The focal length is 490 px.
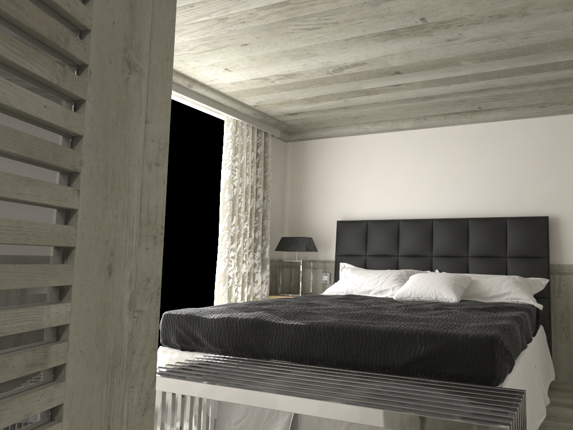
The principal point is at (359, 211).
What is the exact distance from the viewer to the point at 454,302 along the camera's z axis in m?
4.30

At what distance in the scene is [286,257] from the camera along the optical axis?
6.31 meters

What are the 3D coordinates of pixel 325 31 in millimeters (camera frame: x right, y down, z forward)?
(-244, -1303, 3537)

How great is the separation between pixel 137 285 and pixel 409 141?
16.1ft

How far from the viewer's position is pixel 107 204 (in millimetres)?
943

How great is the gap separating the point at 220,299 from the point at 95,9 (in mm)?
4484

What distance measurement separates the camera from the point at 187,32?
11.8 ft

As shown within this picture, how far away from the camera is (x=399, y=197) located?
5755mm

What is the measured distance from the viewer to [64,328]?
839 millimetres

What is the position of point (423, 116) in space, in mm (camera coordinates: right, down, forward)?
(725, -1078, 5574)

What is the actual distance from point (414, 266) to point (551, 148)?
1.92m

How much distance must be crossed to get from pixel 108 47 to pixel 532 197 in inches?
189

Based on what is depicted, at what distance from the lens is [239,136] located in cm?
539

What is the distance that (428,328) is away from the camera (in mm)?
2622

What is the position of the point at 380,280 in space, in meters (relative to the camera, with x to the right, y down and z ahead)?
(0.22, 0.71, 5.06)

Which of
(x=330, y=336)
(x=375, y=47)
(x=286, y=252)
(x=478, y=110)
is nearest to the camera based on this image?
(x=330, y=336)

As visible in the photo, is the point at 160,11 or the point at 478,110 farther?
the point at 478,110

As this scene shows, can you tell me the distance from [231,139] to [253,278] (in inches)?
62.6

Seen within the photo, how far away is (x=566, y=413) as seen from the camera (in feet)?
12.3

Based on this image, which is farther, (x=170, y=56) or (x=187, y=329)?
(x=187, y=329)

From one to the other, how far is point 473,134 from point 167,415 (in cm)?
416

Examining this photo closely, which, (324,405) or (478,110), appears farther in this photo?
(478,110)

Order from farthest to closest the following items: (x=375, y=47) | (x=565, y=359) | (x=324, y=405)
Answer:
(x=565, y=359), (x=375, y=47), (x=324, y=405)
